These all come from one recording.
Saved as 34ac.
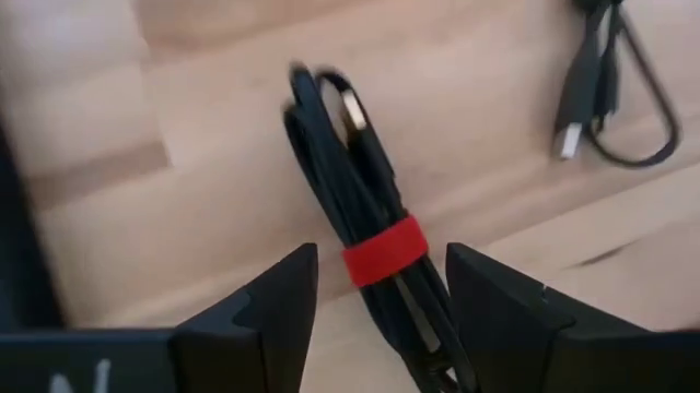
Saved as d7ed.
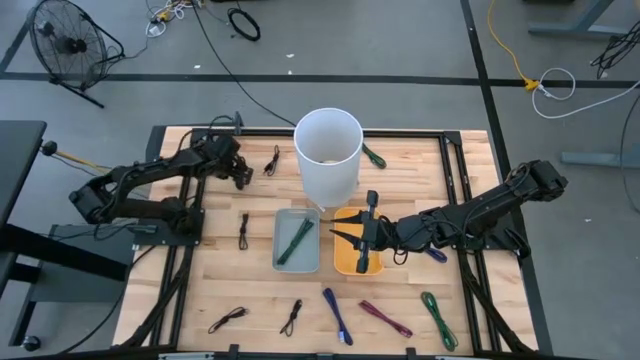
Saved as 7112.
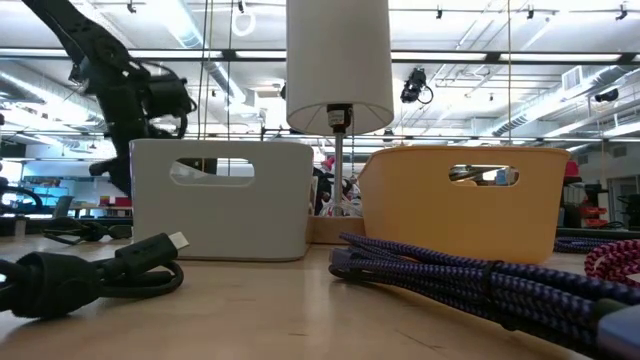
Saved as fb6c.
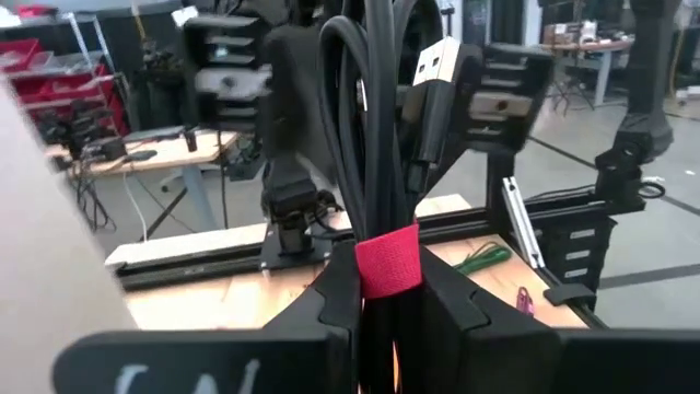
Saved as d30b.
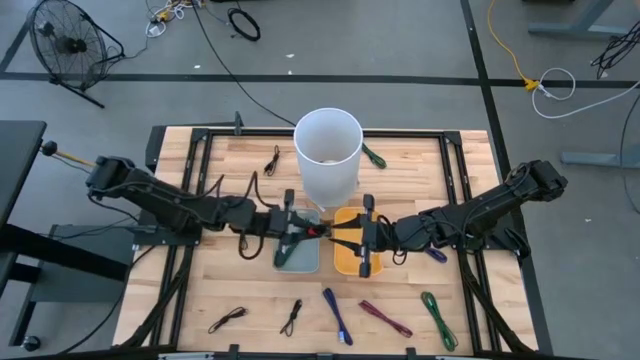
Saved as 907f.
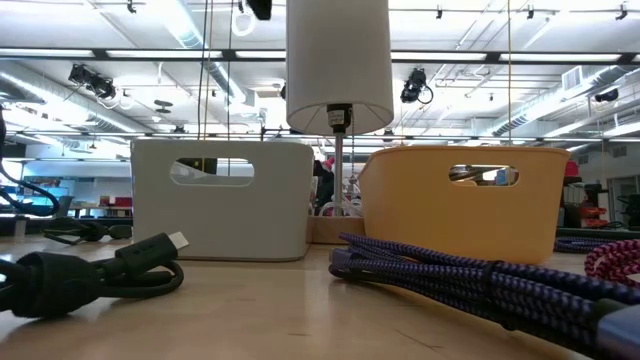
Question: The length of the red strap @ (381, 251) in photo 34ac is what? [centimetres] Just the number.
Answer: 2.9

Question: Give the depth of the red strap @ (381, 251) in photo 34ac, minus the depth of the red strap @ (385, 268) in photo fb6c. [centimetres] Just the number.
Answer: 3.6

